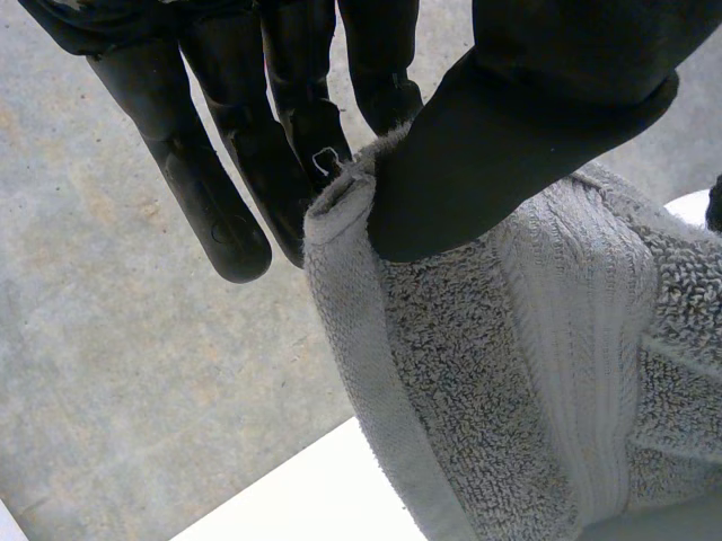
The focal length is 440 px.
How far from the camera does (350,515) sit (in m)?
0.503

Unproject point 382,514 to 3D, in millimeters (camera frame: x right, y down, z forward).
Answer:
(23, 267, 488)

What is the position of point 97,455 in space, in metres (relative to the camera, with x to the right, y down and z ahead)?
(-0.347, 0.239, 0.576)

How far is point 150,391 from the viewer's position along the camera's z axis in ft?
1.967

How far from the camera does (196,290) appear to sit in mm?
625

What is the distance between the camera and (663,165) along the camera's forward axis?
0.899 metres

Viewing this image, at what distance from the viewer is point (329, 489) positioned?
55.4cm

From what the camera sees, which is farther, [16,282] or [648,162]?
[648,162]

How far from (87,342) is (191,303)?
138 mm

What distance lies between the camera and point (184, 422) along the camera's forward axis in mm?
610

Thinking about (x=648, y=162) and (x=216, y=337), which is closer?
(x=216, y=337)

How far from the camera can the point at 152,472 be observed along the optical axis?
59.5 cm

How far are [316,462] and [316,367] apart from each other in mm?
133

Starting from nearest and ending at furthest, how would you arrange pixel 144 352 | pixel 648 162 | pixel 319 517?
pixel 319 517 → pixel 144 352 → pixel 648 162

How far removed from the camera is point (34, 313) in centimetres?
56.4

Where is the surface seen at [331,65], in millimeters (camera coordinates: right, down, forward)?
(-49, -330, 698)

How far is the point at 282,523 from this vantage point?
1.742ft

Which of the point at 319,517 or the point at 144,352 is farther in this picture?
the point at 144,352

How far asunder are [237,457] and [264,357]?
14.4 cm

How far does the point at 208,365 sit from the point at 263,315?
10.4 cm

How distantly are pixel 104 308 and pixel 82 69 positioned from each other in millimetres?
325

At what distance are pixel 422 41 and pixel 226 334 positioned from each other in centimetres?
57.6

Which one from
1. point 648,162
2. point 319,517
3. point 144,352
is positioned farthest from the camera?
point 648,162
